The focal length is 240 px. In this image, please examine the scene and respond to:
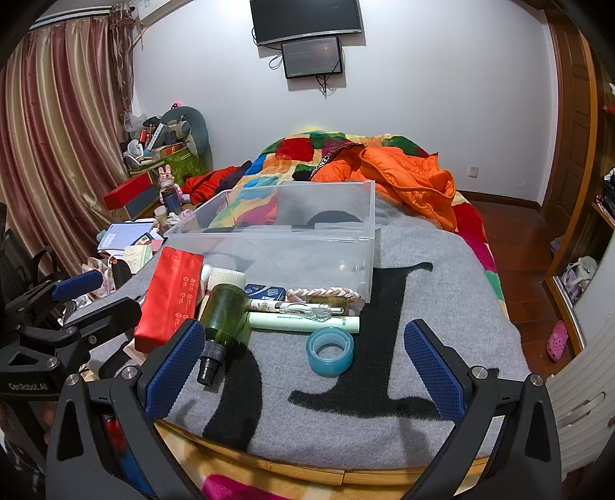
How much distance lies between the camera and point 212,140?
5.814 ft

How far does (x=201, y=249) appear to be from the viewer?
0.888ft

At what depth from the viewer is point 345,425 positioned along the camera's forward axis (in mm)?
135

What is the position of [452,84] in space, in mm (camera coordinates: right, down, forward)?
(1074, -1230, 1110)

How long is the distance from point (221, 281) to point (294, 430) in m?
0.157

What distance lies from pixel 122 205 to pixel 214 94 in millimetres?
1193

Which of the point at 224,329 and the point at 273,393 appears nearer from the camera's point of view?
the point at 273,393

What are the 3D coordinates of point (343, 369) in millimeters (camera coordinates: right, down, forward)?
(33, 91, 174)

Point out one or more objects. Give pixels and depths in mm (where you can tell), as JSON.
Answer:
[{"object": "blue tape roll", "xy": [331, 351], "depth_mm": 196}, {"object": "braided band", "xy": [330, 291]}, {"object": "small blue box", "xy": [265, 293], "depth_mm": 258}, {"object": "pale green tube", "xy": [304, 322], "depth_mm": 212}, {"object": "white wrap roll", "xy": [229, 279], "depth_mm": 234}, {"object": "grey blanket", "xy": [442, 277], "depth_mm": 246}]

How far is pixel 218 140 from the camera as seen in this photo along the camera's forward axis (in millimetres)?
1768

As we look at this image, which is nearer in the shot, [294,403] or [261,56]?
[294,403]

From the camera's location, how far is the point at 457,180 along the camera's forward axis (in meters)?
1.603

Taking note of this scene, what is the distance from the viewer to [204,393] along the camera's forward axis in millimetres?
165

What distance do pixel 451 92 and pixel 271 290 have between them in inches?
73.76

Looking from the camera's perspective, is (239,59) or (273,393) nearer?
(273,393)

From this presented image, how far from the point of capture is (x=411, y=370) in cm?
16.9

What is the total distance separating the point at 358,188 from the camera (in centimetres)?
33.2

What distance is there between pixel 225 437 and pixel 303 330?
0.120 m
